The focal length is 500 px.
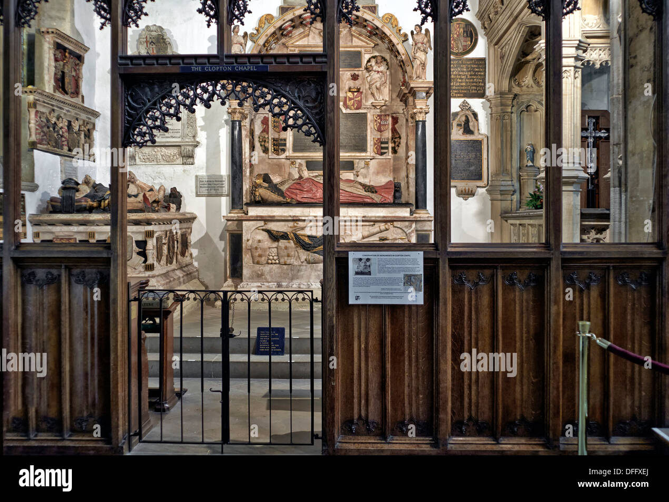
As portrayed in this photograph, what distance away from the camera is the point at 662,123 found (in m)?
3.79

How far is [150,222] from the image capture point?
318 inches

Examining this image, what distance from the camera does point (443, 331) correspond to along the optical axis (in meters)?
3.80

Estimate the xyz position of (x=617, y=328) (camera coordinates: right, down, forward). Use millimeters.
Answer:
(2162, 594, 3855)

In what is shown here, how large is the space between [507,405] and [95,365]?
10.5ft

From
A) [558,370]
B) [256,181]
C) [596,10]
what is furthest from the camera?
[256,181]

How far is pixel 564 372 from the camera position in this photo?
12.6ft

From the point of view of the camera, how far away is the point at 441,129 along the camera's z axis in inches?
149

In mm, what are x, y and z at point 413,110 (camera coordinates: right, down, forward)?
(1493, -2647, 9518)

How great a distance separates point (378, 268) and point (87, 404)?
2493mm

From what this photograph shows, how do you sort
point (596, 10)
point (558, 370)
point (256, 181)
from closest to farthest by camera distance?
point (558, 370) → point (596, 10) → point (256, 181)

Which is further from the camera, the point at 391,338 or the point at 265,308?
the point at 265,308

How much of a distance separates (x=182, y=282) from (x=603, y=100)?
9.18 metres

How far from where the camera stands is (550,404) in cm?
377

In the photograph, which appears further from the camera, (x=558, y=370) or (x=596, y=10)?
(x=596, y=10)

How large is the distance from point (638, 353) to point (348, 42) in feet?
27.3

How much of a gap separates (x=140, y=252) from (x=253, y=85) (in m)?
4.94

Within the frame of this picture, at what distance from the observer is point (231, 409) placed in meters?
5.04

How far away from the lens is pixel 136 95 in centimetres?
387

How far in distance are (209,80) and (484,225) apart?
7.74 metres

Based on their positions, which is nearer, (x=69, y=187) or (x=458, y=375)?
(x=458, y=375)

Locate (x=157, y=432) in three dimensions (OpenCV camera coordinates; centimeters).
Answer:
(-157, 161, 447)
